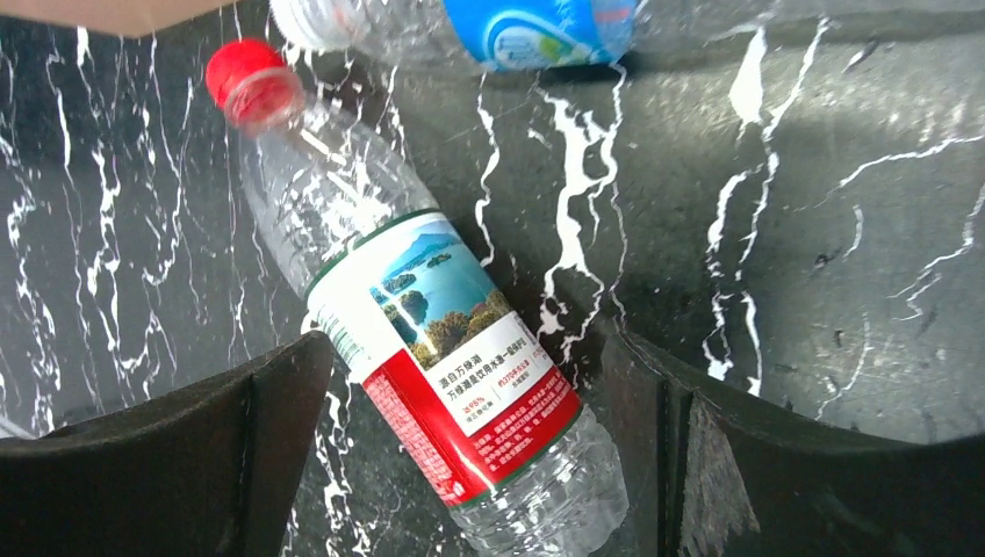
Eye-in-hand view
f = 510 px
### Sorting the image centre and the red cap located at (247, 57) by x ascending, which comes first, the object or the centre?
The object

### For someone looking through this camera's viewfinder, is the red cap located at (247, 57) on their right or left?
Left

